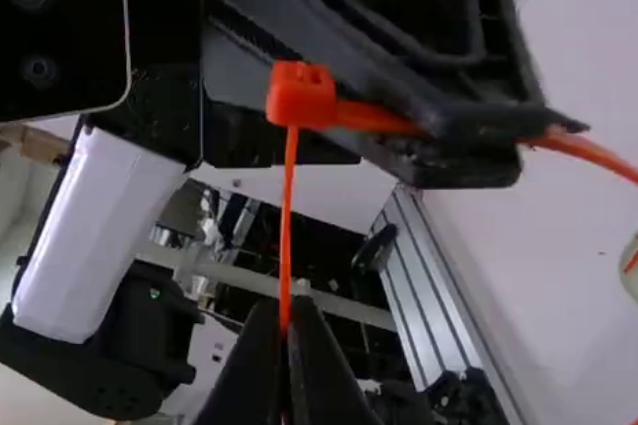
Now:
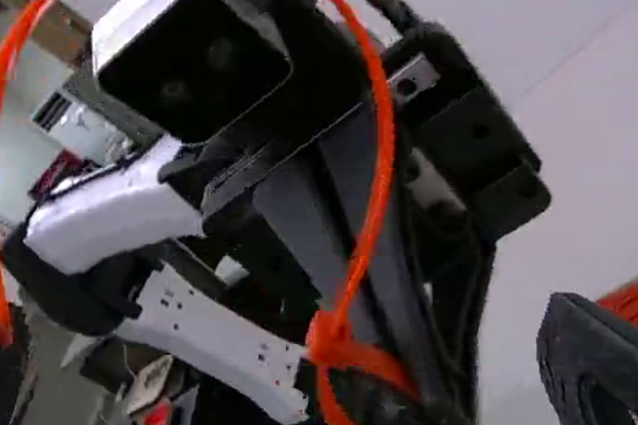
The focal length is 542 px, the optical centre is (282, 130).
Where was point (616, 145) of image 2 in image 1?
[605, 63]
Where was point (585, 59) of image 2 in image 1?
out of view
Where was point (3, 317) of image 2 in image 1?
on the gripper
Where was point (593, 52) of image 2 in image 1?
out of view
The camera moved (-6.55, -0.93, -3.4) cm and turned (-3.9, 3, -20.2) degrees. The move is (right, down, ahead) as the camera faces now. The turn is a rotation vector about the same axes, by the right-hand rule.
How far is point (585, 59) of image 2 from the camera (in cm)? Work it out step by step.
Match in image 1: out of view, so can't triangulate
Estimated depth ≈ 81.1 cm
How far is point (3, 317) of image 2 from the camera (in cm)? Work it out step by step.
Match in image 1: it moves with the camera, so can't triangulate
Estimated depth ≈ 8.7 cm
